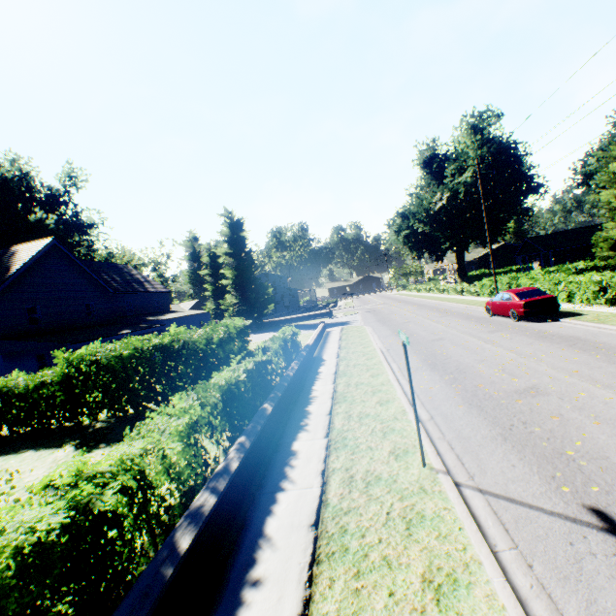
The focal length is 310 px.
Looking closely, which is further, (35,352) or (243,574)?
(35,352)

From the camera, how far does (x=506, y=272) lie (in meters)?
58.2

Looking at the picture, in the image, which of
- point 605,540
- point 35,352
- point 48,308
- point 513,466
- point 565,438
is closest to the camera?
point 605,540

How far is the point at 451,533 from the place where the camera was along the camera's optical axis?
13.0ft

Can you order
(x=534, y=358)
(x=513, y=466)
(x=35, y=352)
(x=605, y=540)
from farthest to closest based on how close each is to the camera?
(x=35, y=352) → (x=534, y=358) → (x=513, y=466) → (x=605, y=540)

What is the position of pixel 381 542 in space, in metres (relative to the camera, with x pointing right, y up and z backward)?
(0.95, -3.03, -4.00)

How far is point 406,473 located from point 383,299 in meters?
55.7

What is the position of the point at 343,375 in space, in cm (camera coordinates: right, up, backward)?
(138, -261, -1190)

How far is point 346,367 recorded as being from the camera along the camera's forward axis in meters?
13.1

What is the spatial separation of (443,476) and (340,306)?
55.2 m

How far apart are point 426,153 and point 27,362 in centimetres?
5125

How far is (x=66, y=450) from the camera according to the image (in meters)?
9.47

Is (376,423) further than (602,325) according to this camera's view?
No

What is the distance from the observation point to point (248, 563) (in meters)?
4.05

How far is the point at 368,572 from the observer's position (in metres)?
3.62

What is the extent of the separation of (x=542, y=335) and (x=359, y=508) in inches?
497

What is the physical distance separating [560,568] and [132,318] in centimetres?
3268

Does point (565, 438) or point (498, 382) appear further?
point (498, 382)

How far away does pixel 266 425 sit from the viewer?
715 centimetres

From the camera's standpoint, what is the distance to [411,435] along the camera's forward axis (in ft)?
21.6

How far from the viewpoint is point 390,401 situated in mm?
8622

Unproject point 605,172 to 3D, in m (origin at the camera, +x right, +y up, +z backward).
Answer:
(26.26, 11.95, -27.38)

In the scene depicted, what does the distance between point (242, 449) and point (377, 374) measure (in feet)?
22.0
